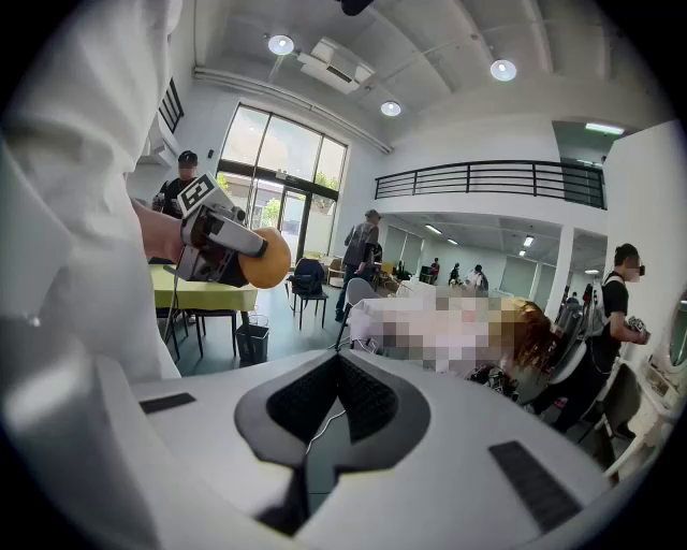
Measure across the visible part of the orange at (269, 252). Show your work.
True span ≈ 7.2 cm
Endpoints: (251, 284), (281, 235)
Span in pixels = √((281 - 251)² + (284 - 235)²) = 57 px
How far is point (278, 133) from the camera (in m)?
3.632
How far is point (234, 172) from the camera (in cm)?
333.1
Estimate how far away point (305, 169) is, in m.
4.356
